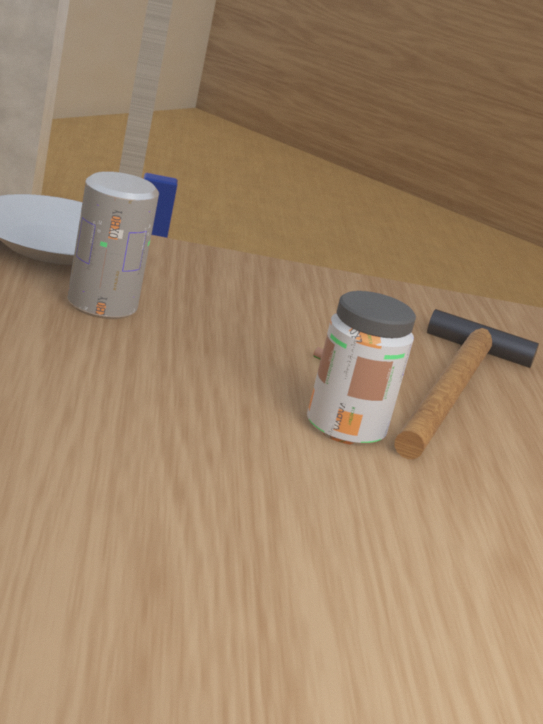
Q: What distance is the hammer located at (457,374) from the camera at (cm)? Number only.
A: 115.5
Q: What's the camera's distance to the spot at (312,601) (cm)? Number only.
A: 82.0
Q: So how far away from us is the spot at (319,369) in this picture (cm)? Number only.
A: 103.6
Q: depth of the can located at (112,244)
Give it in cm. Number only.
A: 112.8
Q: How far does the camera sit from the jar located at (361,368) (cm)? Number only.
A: 100.2
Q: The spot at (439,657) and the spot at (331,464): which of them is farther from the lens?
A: spot at (331,464)
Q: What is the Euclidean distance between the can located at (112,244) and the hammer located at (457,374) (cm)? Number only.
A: 33.4
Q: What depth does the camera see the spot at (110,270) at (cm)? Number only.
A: 113.8
